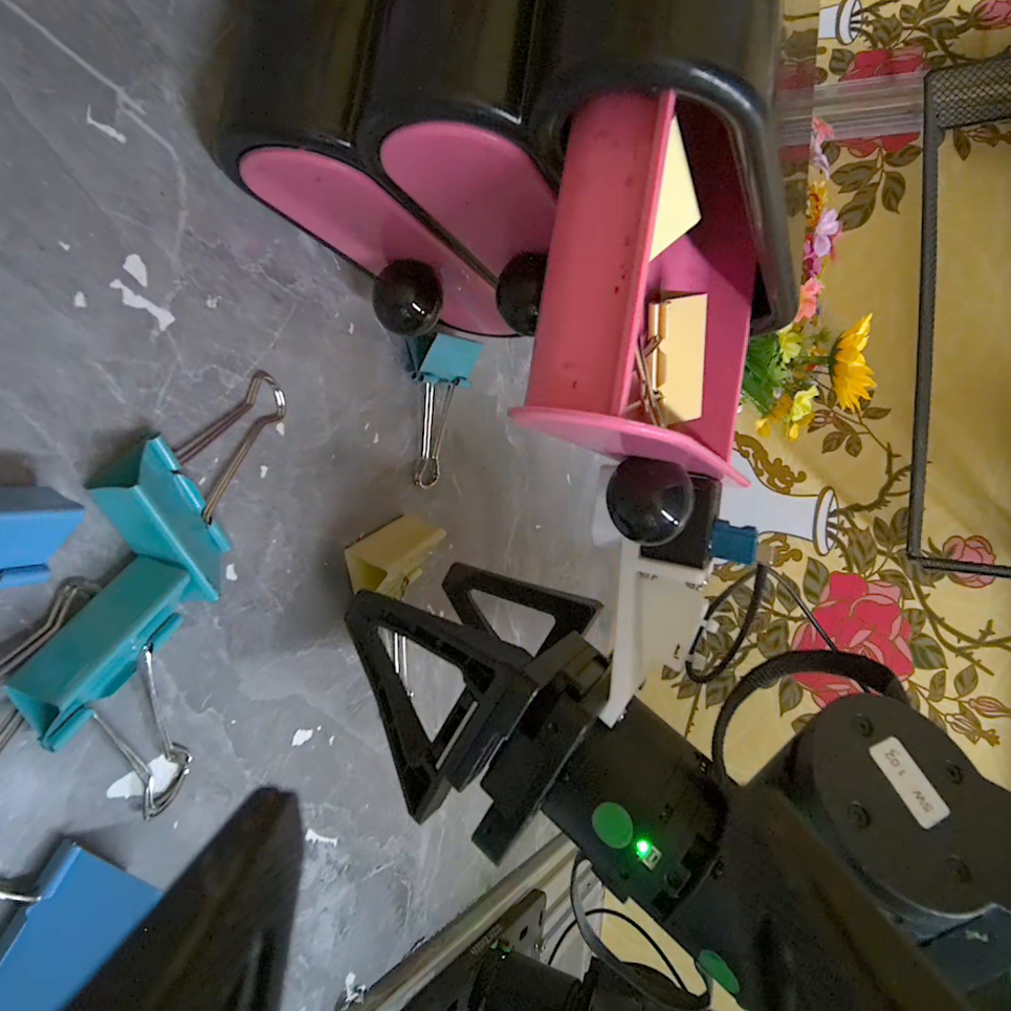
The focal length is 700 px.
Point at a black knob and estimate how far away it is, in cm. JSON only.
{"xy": [649, 495], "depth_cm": 25.1}
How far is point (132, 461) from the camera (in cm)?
21.8
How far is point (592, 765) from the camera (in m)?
0.259
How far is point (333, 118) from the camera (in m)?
0.215
